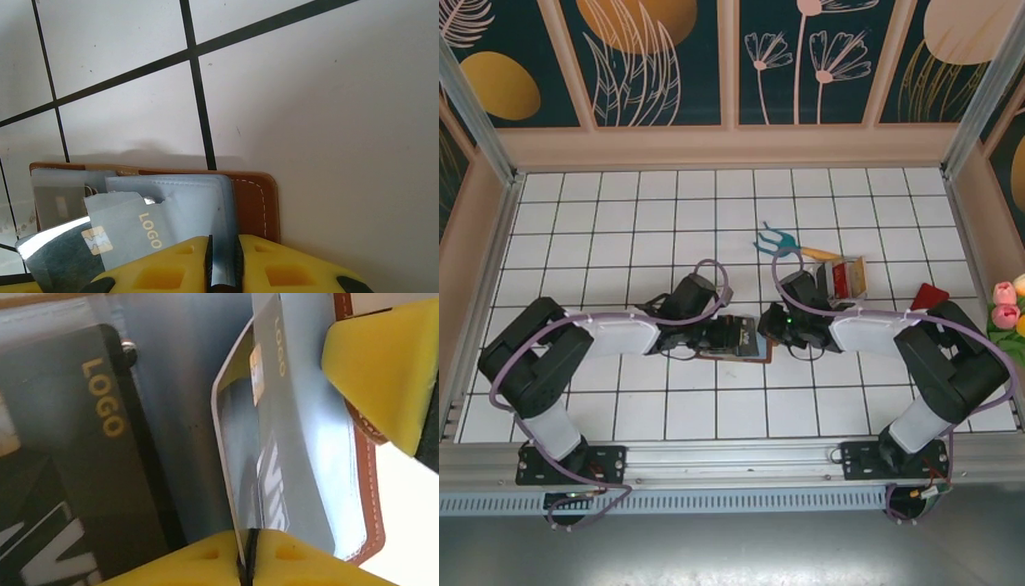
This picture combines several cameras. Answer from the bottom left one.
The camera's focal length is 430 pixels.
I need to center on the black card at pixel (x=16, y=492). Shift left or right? Left!
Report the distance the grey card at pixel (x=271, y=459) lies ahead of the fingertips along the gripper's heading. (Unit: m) 0.02 meters from the fingertips.
